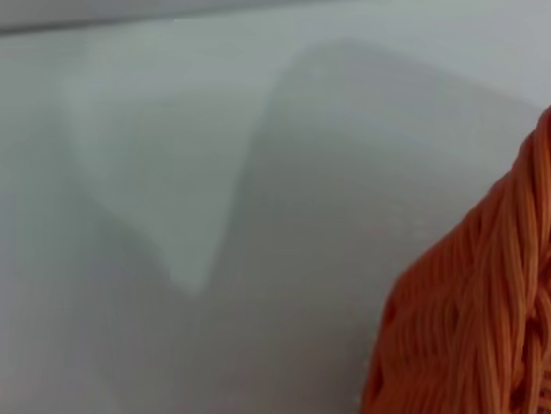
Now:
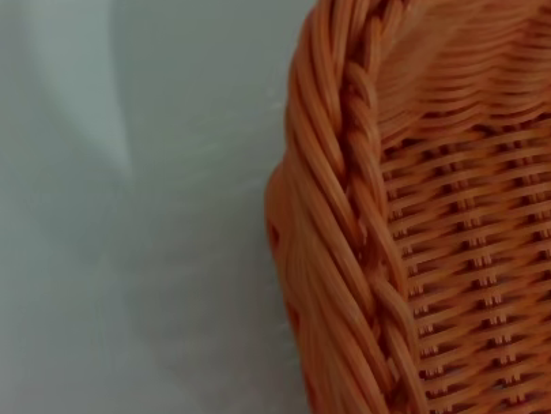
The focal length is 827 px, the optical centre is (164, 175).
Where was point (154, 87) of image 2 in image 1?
out of view
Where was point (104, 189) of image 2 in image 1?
out of view
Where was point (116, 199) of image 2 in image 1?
out of view
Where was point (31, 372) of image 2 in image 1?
out of view
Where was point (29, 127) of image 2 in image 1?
out of view
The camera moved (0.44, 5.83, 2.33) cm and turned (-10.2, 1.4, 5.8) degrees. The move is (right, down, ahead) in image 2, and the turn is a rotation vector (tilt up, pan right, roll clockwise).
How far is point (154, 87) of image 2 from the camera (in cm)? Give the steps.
Match in image 1: out of view, so can't triangulate
Estimated depth ~ 23.7 cm
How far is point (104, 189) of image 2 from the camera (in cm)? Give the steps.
Match in image 1: out of view, so can't triangulate
Estimated depth ~ 23.1 cm
